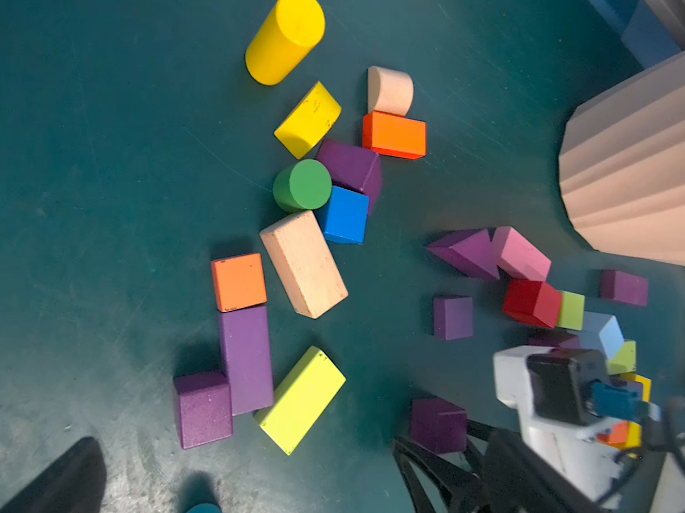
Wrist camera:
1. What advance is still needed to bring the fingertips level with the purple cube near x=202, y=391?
90 millimeters.
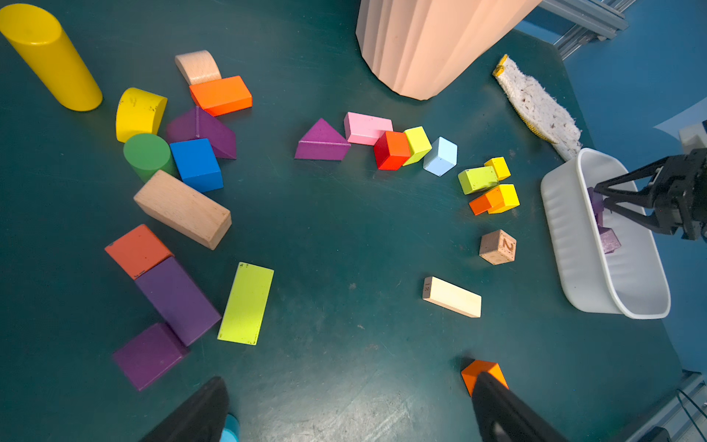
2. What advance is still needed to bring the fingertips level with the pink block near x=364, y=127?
253 millimeters.
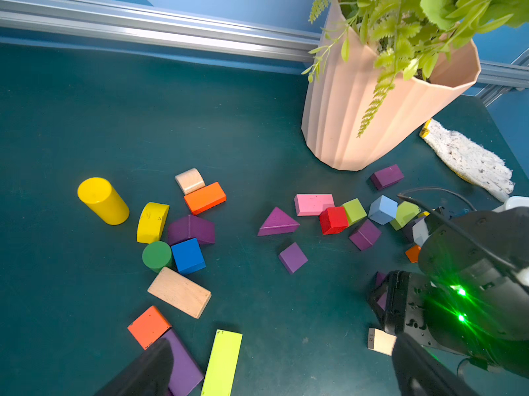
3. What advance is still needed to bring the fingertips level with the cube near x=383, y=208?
251 millimeters.
